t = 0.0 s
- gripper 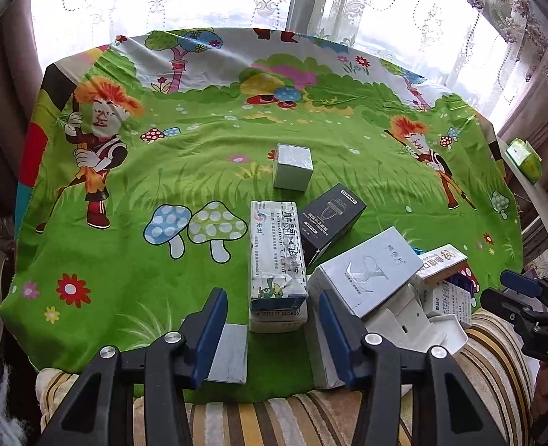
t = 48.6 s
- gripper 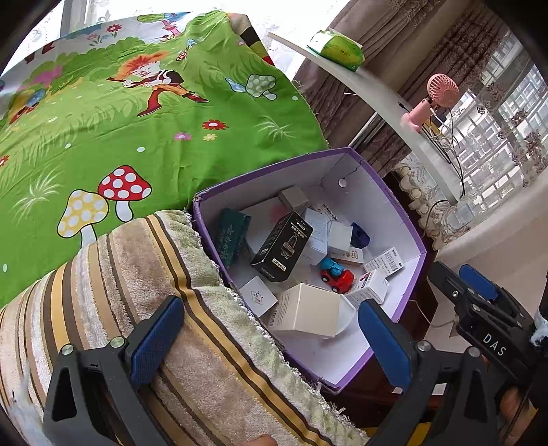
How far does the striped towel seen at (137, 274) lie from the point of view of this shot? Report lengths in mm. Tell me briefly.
Close to 100 millimeters.
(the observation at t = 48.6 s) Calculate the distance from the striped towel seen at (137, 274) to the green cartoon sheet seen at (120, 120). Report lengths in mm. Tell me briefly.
About 255 millimeters apart.
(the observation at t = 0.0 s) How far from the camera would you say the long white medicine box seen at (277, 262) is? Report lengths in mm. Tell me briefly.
140 millimeters or so.
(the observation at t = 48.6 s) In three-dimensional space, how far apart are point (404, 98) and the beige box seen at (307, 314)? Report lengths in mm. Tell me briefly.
It's about 1418 millimeters.
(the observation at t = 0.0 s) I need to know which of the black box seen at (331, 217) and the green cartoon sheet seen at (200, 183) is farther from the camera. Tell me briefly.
The green cartoon sheet, it's more distant.
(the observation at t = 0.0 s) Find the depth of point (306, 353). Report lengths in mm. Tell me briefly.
Approximately 167 millimeters.
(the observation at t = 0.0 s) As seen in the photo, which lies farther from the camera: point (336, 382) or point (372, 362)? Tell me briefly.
That would be point (336, 382).
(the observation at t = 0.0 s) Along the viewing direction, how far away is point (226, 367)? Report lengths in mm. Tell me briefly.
The camera is 122 millimeters from point (226, 367).
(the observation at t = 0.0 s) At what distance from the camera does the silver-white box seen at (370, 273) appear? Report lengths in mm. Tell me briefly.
That's 140 millimeters.
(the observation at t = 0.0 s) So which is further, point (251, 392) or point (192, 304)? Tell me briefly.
Point (192, 304) is further.
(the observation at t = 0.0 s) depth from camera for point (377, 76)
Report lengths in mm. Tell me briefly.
Depth: 472 millimeters.
